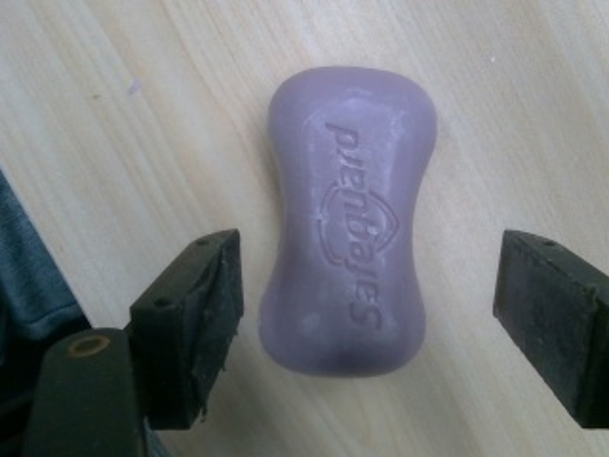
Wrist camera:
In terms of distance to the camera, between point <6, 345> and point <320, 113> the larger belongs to point <6, 345>.
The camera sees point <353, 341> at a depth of 12 cm.
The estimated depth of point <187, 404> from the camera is 7 cm.
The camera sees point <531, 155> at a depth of 15 cm.
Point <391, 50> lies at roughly 15 cm from the camera.
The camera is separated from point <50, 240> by 15 cm.
